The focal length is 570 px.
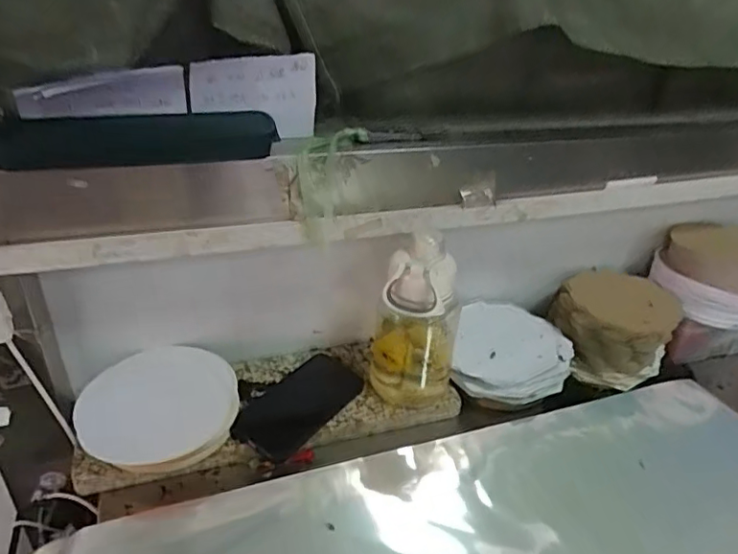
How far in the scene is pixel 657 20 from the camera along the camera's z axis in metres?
0.79

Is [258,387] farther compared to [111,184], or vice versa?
[258,387]

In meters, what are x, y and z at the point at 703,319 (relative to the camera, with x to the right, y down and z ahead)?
(0.436, 0.056, 0.741)

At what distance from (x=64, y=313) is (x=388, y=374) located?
0.34m

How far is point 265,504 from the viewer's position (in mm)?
521

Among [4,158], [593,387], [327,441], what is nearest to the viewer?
[4,158]

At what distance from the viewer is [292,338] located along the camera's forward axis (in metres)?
0.70

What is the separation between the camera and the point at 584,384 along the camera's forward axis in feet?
2.38

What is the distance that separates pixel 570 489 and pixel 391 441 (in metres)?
0.19

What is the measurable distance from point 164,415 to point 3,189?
0.29m

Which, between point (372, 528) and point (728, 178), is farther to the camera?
point (728, 178)

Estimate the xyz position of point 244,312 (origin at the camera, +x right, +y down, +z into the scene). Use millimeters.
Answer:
(-144, 42, 660)

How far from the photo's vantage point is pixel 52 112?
0.46 m

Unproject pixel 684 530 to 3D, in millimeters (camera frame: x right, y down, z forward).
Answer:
(296, 238, 533)

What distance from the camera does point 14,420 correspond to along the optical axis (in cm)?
56.7

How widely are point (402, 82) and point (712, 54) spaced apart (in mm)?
475

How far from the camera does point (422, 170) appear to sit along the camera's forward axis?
57.3 cm

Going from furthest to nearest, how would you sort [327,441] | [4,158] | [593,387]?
[593,387]
[327,441]
[4,158]

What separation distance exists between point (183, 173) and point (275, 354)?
28.6 cm

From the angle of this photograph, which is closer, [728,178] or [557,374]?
[557,374]

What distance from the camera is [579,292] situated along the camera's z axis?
0.74 m

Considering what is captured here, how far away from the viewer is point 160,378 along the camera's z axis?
615 millimetres

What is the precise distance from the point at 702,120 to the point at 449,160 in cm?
36.3
